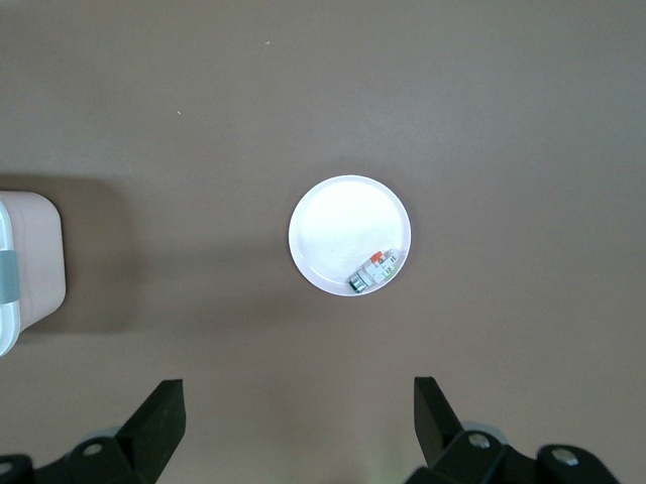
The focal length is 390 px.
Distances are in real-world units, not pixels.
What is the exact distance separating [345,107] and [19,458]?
0.551 metres

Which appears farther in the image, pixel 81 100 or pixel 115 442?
pixel 81 100

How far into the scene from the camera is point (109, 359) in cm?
64.8

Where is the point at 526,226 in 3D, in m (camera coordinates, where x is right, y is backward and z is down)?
(0.309, -0.597, -0.027)

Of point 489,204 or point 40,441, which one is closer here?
point 489,204

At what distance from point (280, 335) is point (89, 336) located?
318mm

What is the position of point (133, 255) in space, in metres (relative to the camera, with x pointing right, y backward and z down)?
(-0.305, -0.619, 0.019)

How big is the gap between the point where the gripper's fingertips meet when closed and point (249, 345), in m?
0.498

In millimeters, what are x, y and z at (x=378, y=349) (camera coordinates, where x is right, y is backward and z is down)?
(86, -634, 172)

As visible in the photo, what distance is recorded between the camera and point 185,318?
0.633 meters

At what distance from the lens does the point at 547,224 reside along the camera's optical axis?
59.6 cm

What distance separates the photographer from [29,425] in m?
0.671

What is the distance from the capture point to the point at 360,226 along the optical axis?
601 millimetres

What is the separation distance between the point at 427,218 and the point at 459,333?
0.195 m

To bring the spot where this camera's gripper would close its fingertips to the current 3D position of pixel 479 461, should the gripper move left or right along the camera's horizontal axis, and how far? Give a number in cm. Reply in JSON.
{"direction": "right", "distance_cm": 4.9}

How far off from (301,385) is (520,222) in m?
0.436

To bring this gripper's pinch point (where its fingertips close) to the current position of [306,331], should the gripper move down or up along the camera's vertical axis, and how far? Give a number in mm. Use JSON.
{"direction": "down", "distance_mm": 82}

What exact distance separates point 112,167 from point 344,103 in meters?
0.368

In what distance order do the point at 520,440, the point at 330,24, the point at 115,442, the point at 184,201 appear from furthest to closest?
the point at 520,440, the point at 184,201, the point at 330,24, the point at 115,442

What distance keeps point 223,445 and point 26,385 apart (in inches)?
13.76

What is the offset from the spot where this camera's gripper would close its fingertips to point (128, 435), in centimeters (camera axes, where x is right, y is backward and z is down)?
(-4.7, 5.0, -0.3)

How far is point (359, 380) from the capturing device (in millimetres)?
643

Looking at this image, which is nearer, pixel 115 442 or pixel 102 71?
pixel 115 442

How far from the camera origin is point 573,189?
1.924 feet

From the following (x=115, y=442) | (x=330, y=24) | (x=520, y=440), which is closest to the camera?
(x=115, y=442)

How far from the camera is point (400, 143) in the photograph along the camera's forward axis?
58.2cm

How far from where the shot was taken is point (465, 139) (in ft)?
1.899
